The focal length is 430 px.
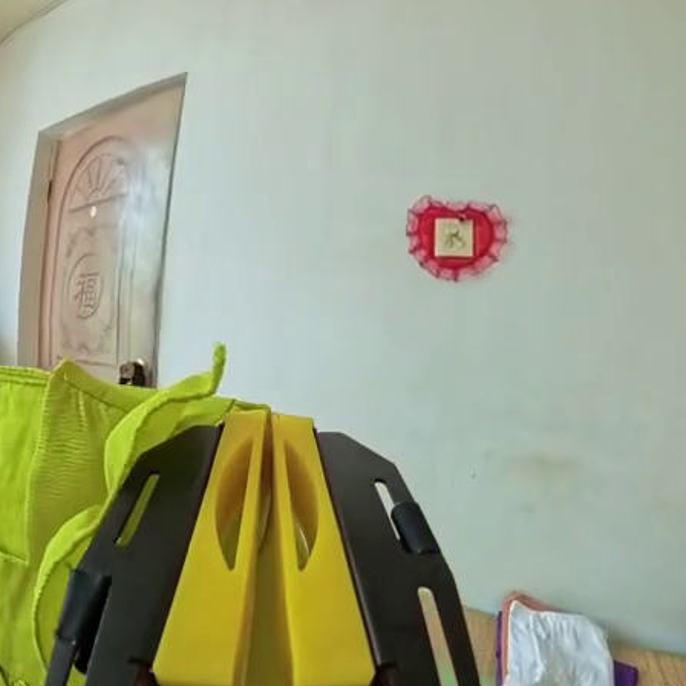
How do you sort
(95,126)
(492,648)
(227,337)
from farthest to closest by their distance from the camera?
(95,126)
(227,337)
(492,648)

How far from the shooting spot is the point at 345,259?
151.6 centimetres

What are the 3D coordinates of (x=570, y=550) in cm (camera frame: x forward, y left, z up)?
(127.8, -81.6, -66.2)

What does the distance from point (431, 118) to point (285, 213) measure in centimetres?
62.4

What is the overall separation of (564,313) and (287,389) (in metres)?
0.991

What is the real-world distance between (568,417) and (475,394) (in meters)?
0.320

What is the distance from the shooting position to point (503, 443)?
1363mm

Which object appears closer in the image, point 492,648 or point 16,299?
point 492,648

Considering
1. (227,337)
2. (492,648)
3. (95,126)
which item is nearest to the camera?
(492,648)

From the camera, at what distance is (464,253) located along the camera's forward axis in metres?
1.404

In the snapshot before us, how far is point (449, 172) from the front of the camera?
1419mm

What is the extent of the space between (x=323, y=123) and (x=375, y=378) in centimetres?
96.0

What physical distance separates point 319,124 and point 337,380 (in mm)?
953

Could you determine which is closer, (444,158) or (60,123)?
(444,158)

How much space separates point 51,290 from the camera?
2.137 m

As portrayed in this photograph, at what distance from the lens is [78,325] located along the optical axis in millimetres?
2025

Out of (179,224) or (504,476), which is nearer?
(504,476)

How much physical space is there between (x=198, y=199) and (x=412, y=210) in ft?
2.859

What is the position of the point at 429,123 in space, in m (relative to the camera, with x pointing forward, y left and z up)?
(1.434, -0.319, 0.770)

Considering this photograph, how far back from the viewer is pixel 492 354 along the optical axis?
1381 mm

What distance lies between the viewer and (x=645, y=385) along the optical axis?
1.234 meters

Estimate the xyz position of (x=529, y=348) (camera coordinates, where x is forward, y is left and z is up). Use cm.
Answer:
(134.7, -60.1, 0.0)

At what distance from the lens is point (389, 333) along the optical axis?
57.92 inches
